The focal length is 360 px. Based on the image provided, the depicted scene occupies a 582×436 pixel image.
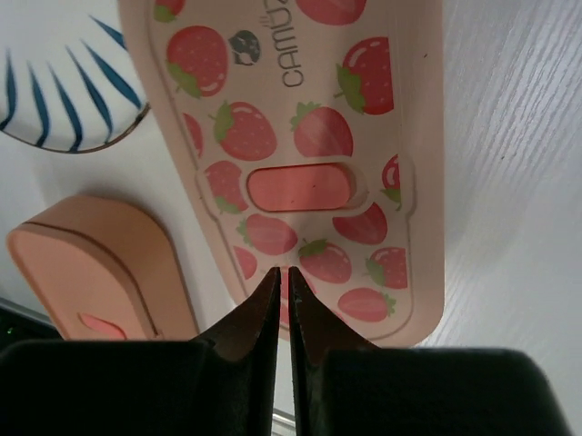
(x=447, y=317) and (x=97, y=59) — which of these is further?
(x=447, y=317)

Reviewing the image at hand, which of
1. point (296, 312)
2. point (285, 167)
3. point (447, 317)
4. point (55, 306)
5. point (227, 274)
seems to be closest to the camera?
point (296, 312)

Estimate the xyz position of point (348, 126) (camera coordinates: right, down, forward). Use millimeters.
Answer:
(18, -30, 113)

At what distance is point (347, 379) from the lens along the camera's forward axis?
32mm

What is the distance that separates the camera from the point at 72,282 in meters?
0.238

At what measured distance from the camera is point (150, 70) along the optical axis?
0.125 metres

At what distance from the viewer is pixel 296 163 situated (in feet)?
0.417

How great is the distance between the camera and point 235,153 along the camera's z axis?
0.134 metres

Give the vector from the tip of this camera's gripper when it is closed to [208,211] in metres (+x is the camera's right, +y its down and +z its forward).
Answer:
(-0.032, -0.024, 0.007)

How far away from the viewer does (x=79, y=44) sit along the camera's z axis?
0.586 feet

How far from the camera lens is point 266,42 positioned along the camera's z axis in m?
0.107

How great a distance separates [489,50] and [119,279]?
0.710 feet

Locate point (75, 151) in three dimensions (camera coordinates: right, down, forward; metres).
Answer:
(-0.130, -0.042, 0.212)

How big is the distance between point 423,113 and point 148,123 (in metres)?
0.156

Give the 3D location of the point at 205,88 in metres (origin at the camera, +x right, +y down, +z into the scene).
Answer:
(-0.029, -0.046, 0.122)

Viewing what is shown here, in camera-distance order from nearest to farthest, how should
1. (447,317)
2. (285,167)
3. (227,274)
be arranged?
(285,167) < (227,274) < (447,317)

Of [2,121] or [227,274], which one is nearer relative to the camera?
[227,274]

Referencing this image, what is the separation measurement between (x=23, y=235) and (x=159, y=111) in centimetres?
15.8

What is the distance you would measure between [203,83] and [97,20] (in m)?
0.091

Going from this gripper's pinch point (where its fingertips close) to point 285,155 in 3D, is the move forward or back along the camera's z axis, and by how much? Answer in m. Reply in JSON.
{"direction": "back", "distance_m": 0.022}

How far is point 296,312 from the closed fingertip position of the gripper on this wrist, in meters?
0.055

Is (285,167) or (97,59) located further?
(97,59)

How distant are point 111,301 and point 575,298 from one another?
26.6 cm

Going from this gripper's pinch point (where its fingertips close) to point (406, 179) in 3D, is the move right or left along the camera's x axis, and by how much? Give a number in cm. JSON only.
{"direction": "right", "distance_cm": 4.2}

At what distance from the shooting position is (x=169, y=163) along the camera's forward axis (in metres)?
0.214

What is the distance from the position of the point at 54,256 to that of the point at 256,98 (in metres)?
0.186

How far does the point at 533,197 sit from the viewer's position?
0.155 metres
